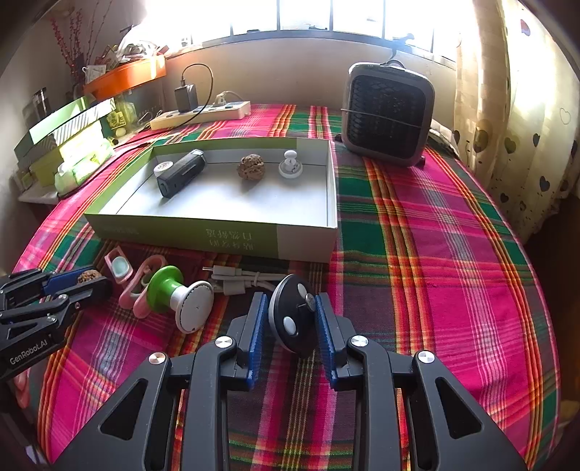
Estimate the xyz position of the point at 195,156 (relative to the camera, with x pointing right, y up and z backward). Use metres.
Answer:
(-0.108, 0.099, -0.228)

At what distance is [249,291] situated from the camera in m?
0.15

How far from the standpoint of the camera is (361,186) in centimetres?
22.8

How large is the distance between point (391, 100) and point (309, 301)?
0.24 meters

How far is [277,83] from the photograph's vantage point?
1.629ft

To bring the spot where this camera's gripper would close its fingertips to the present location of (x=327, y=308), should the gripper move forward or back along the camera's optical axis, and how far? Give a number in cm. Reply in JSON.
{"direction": "back", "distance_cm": 2.9}

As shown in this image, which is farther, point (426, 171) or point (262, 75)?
point (262, 75)

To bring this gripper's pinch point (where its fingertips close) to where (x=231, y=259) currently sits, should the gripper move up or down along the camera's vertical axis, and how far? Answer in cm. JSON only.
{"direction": "up", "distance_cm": 2.4}

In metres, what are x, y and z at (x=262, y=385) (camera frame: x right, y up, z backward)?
(-0.014, -0.078, -0.104)

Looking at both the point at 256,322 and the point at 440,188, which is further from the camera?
the point at 440,188

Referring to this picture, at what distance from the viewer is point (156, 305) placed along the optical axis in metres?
0.12

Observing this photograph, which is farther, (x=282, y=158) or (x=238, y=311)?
(x=282, y=158)

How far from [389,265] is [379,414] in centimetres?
12.9

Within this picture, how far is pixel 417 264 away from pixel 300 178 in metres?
0.14

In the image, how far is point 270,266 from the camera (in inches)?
6.25

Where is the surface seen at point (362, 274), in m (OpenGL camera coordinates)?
(0.053, -0.022, -0.153)

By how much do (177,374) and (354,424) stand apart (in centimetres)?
9.4

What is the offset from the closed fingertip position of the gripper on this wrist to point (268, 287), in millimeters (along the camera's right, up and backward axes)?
(-14, 8, -13)

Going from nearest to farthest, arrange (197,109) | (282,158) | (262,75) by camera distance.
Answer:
(282,158)
(197,109)
(262,75)

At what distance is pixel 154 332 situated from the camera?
12.2cm

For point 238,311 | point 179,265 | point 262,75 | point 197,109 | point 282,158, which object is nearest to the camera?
point 238,311

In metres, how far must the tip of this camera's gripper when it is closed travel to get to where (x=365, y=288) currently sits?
0.06

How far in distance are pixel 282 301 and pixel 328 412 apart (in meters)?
0.07

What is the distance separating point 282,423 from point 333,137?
1.190 feet

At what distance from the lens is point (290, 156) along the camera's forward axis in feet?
0.69

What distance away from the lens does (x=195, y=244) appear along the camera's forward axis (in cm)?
16.0

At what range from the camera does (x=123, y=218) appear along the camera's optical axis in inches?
5.81
